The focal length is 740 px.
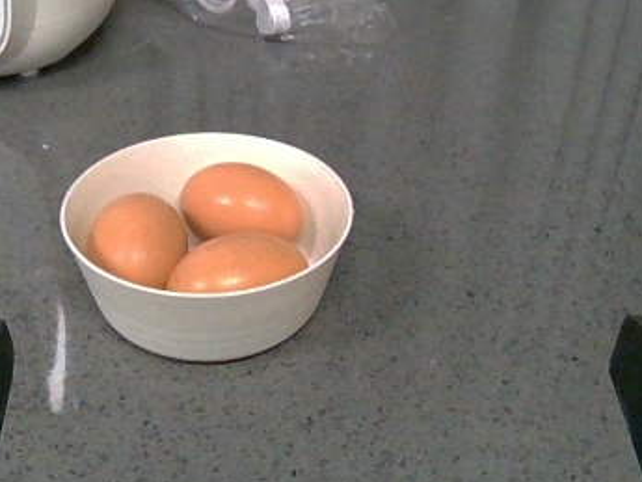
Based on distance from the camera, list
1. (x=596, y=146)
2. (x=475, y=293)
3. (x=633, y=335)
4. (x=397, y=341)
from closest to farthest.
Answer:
(x=633, y=335) < (x=397, y=341) < (x=475, y=293) < (x=596, y=146)

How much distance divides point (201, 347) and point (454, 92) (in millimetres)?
311

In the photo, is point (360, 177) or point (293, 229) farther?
point (360, 177)

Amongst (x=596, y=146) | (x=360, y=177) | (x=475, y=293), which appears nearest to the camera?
(x=475, y=293)

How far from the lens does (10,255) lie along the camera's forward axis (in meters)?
0.339

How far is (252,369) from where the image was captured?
0.293 m

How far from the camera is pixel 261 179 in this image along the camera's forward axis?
1.071 feet

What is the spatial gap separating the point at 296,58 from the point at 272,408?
339mm

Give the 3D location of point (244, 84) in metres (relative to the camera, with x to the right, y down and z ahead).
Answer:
(-0.054, -0.110, 0.511)

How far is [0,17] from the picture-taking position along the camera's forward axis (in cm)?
43.1

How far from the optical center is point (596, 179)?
1.410 ft

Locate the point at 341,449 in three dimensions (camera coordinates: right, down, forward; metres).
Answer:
(0.006, 0.072, 0.267)

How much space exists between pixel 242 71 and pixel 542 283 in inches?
10.89

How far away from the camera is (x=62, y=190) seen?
38.7 cm

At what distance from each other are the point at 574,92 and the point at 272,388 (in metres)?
0.348

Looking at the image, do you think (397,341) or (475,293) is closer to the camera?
(397,341)

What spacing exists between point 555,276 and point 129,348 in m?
0.194

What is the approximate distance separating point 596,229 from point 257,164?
17.5 centimetres

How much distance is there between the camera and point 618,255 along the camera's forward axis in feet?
1.218

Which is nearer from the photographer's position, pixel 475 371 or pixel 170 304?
pixel 170 304

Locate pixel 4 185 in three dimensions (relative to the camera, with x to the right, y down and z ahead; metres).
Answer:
(-0.172, -0.030, 0.387)

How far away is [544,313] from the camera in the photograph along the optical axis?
0.333m

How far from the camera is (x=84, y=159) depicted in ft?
1.358
